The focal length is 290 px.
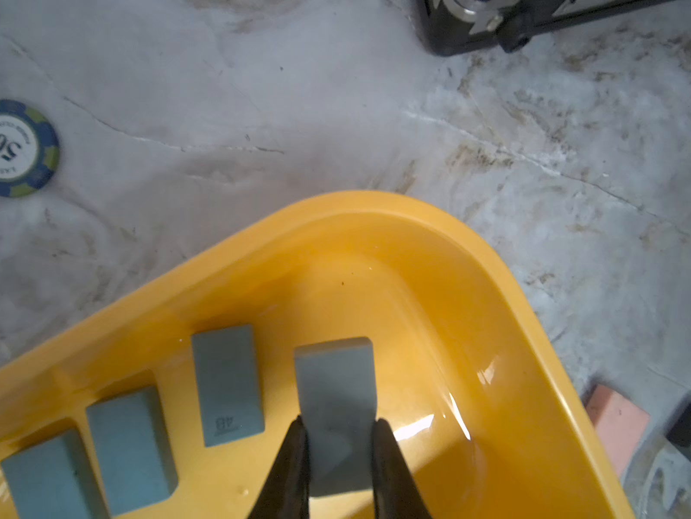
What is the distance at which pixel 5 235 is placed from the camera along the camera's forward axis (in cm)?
12.5

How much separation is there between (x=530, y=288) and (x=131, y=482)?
199 mm

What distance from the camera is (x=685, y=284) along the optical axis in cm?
15.8

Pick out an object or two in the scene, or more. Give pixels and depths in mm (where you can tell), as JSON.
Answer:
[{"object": "poker chip", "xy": [6, 148], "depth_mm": 126}, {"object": "storage box", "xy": [245, 252]}, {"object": "grey eraser", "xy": [333, 382], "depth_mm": 85}]

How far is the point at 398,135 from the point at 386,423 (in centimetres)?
11.9

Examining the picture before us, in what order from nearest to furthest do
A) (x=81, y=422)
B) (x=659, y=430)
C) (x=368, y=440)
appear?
(x=368, y=440) → (x=81, y=422) → (x=659, y=430)

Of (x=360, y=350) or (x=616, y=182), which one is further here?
(x=616, y=182)

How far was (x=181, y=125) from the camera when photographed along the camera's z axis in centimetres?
13.5

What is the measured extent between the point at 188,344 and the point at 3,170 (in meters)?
0.11

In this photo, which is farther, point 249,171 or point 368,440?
point 249,171

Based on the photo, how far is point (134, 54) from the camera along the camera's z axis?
0.438 ft

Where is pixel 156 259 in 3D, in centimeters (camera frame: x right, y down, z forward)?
(-8.6, 0.0, 13.1)

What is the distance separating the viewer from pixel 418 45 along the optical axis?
0.15 meters

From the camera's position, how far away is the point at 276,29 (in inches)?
5.53

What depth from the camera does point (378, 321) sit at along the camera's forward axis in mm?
136

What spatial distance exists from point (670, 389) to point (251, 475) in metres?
0.22

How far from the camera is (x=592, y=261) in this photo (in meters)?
0.15

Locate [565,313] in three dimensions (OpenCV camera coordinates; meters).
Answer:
(0.113, 0.027, 0.151)
